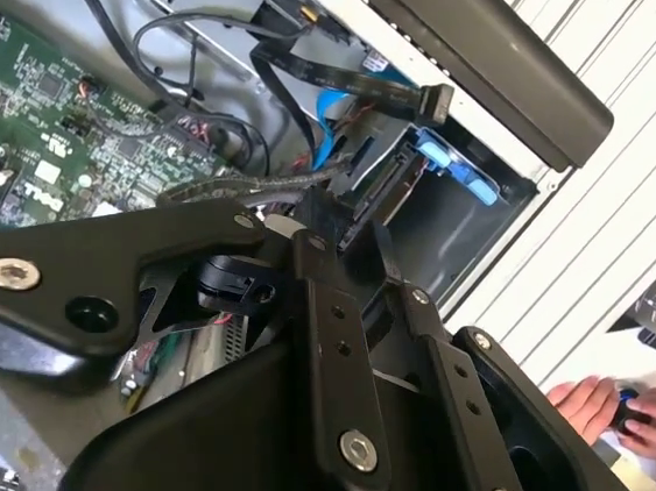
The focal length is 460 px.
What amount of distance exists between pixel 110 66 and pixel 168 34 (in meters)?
0.045

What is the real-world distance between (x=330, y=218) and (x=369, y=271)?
0.067ft

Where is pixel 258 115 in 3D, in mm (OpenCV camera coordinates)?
(-50, -93, 331)

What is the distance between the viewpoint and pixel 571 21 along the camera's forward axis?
0.348 meters

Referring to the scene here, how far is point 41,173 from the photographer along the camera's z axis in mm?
312

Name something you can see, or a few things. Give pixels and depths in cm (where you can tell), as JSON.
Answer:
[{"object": "braided grey cable", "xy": [246, 186]}, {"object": "connector", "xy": [432, 104], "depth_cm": 16.8}]

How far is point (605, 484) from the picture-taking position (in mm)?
86

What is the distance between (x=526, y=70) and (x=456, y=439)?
6.66 inches

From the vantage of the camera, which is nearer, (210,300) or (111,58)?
(210,300)

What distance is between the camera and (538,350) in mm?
459

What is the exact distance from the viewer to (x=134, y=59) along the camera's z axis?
0.305m

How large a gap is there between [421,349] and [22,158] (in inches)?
12.45

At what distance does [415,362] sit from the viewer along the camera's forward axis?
10.2 centimetres

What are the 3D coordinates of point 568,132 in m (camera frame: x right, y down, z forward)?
(0.106, -0.050, 0.204)

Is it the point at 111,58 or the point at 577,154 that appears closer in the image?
the point at 577,154

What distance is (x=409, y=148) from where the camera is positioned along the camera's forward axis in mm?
213

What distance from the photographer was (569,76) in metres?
0.202

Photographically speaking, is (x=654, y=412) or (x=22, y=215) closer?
(x=22, y=215)
